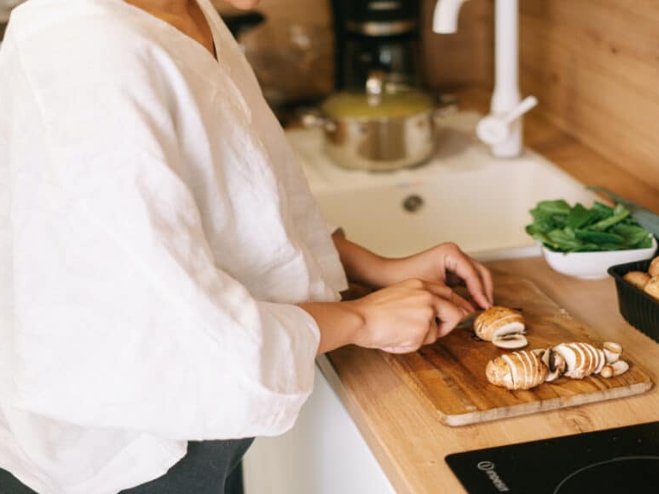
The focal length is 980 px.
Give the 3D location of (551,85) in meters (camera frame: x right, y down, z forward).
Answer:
(0.43, -0.31, 1.90)

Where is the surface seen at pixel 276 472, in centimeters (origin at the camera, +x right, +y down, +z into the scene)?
(-7, 30, 131)

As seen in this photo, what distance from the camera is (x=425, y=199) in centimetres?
171

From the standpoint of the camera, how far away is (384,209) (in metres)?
1.70

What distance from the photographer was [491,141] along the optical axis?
170 cm

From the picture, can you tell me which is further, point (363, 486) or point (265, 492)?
point (265, 492)

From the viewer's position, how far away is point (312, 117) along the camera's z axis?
1.69 meters

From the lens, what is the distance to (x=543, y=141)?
1.82m

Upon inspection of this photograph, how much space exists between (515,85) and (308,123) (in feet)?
1.22

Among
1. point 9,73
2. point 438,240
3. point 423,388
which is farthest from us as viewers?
point 438,240

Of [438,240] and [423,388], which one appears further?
[438,240]

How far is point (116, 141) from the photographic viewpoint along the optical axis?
0.77m

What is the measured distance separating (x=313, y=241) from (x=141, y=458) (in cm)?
36

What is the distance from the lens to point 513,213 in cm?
175

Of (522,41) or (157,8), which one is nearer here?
(157,8)

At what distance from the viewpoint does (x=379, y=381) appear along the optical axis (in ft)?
3.46

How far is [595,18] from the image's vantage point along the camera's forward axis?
1692mm

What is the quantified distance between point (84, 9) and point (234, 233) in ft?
0.78

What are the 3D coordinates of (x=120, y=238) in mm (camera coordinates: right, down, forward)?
(-166, -6, 780)

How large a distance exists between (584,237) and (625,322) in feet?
0.45

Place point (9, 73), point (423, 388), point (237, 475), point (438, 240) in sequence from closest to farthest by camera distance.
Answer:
point (9, 73), point (423, 388), point (237, 475), point (438, 240)

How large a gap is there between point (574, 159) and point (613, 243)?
1.66 ft

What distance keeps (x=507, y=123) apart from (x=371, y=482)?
86 cm
